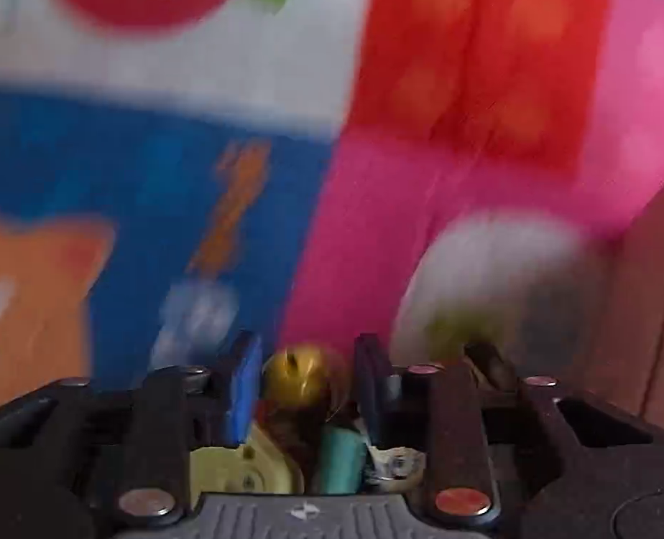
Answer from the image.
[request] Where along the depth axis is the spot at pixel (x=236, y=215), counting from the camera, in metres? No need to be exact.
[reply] 0.19 metres.
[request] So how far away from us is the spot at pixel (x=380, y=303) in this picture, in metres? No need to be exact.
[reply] 0.18 metres.
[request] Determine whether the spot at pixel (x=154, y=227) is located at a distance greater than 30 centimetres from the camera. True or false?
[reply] False.
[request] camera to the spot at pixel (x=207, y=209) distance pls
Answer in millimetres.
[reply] 194 millimetres.
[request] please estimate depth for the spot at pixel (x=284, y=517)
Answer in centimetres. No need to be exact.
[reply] 5 centimetres.
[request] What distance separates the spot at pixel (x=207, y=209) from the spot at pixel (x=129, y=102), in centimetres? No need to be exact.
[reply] 7 centimetres.
